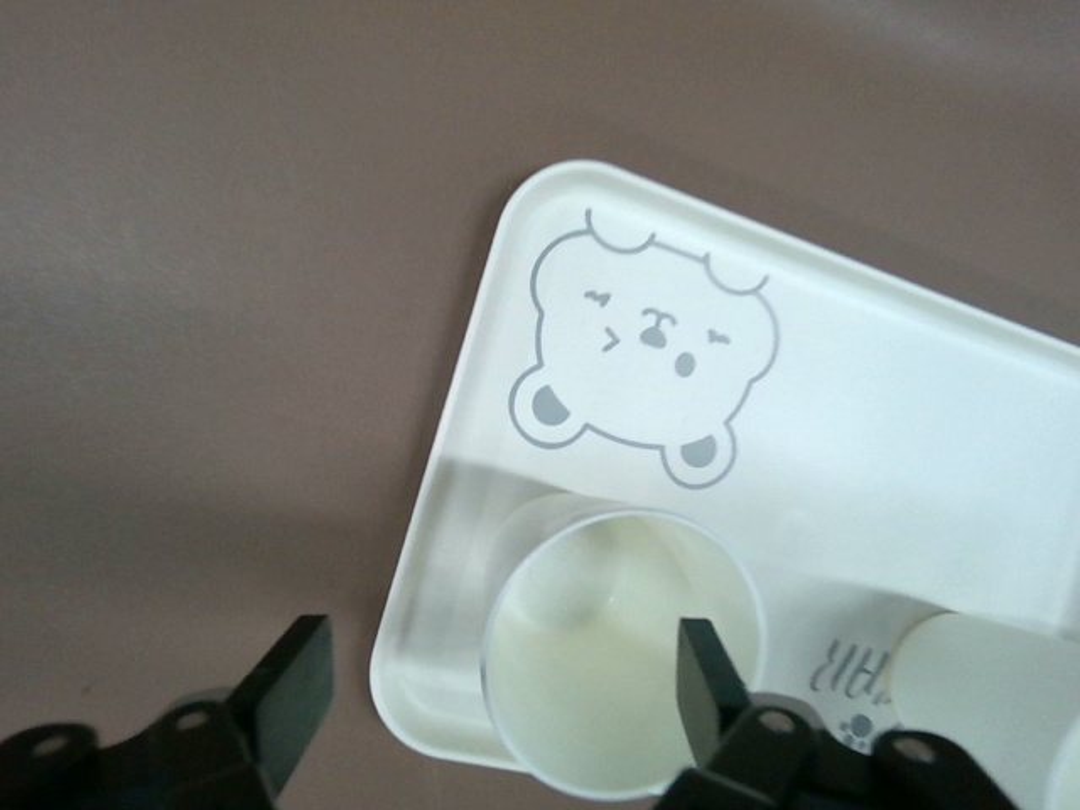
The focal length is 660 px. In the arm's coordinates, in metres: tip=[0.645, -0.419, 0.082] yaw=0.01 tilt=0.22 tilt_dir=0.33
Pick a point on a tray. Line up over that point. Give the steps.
Tray: at (910, 441)
Going straight down, the gripper lands at: (476, 585)
Error right in the image ≈ 0.186 m
Error up in the image ≈ 0.045 m
Image right, in the arm's axes = (cos(yaw), sin(yaw)) = (cos(0.01), sin(0.01)) = (1.000, 0.010)
Image up, in the arm's axes = (-sin(yaw), cos(yaw)) = (-0.010, 1.000)
Move = error right × image right + error up × image up = 0.186 × (1.000, 0.010) + 0.045 × (-0.010, 1.000) = (0.186, 0.047) m
Goal = tip + move = (0.645, -0.419) + (0.186, 0.047) = (0.831, -0.372) m
Length of the move = √(0.186² + 0.047²) = 0.192 m
Lined up already (within 0.02 m)? 0.192 ≥ 0.02, so no
